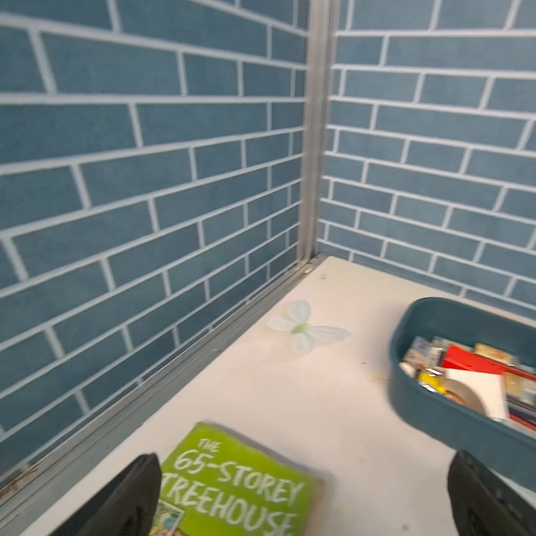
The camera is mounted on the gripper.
I need the approach-axis distance from the fingertips to the green book seen at (236, 483). (in centimeters) Just the number.
8.7
distance left right from fingers to the green book seen at (236, 483), in centimeters? Just the number. Use signs: + is left.
5.3
